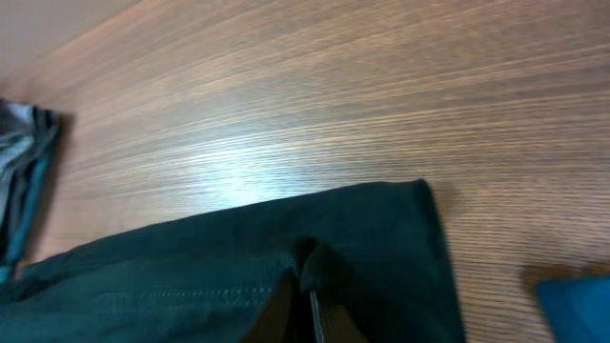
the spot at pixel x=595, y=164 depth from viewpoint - 15.8 centimetres
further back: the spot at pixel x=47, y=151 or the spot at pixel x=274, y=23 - the spot at pixel x=47, y=151
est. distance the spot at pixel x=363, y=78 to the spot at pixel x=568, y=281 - 17.0 centimetres
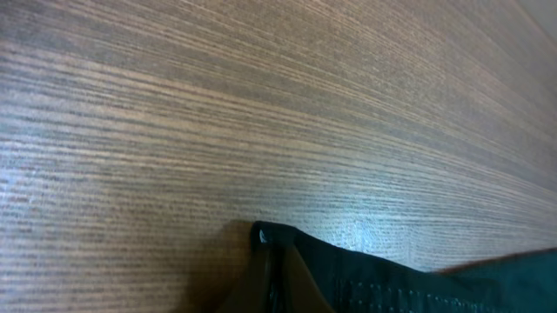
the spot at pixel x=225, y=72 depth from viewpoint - 11.3 centimetres
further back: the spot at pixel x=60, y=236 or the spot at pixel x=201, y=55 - the spot at pixel x=201, y=55
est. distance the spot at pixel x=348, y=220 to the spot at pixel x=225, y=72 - 8.5 centimetres
